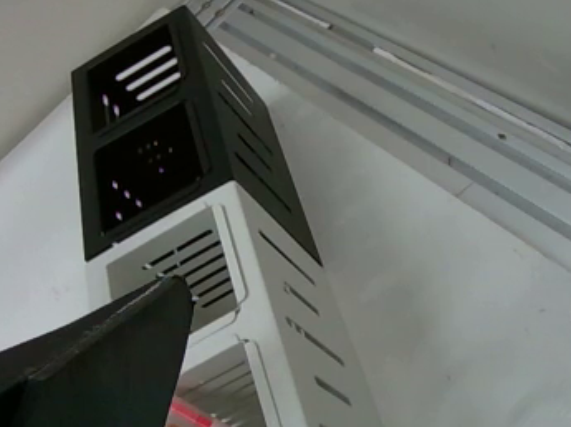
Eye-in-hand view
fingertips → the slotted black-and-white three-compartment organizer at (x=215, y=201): 25 centimeters
